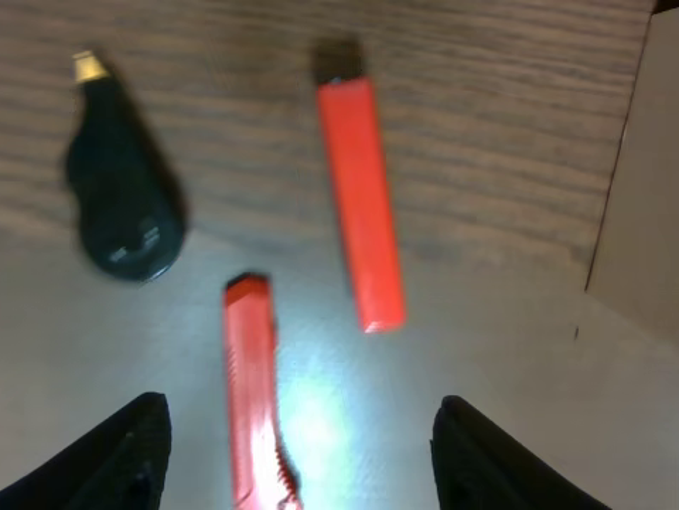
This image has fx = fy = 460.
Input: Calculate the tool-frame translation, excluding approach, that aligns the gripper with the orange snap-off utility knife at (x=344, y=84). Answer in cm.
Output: right: 1.8 centimeters, up: 5.3 centimeters
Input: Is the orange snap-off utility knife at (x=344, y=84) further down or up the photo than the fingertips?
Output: up
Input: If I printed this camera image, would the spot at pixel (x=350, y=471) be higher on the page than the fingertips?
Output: no
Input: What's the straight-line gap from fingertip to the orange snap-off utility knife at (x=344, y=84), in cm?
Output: 13.1 centimeters
